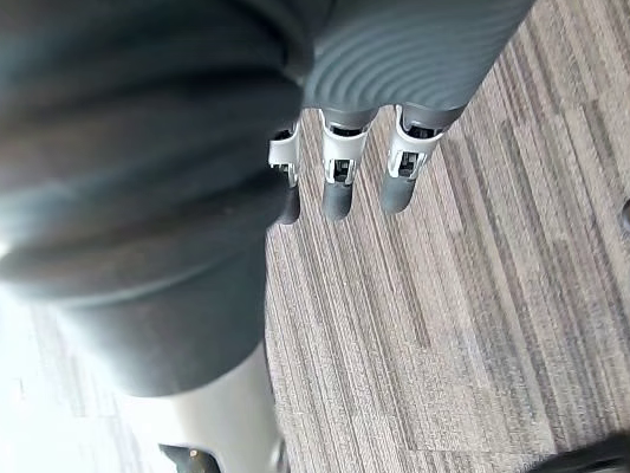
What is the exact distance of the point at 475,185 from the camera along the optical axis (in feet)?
1.835

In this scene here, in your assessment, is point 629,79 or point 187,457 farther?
point 629,79

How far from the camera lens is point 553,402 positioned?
518 millimetres

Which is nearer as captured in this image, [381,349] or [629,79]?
[629,79]

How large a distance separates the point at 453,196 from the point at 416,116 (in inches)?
19.27

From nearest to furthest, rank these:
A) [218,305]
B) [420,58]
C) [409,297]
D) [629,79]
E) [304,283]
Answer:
1. [218,305]
2. [420,58]
3. [629,79]
4. [409,297]
5. [304,283]

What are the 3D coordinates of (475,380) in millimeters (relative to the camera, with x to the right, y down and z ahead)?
(260, 233, 574)

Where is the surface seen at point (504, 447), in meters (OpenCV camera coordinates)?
(0.298, 0.333, 0.557)

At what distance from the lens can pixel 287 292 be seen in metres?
0.767

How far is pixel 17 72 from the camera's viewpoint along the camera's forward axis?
4.0 centimetres

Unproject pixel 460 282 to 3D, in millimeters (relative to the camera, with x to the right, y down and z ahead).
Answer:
(234, 74, 577)

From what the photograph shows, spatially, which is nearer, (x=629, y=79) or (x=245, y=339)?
(x=245, y=339)

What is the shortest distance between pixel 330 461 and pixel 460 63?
2.715 ft

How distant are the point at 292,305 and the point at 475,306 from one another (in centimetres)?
36.1

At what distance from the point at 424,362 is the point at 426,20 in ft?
2.044

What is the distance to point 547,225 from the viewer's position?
0.514m

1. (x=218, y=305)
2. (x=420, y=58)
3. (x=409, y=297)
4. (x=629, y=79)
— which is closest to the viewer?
(x=218, y=305)

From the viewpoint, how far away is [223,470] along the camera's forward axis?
67 mm

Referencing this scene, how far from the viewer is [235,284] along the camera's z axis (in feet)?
0.211

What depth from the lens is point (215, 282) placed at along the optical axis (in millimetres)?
61

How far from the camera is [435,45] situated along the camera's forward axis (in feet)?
0.278

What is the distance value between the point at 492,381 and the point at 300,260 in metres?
0.399

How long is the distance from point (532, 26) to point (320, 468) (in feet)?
2.877
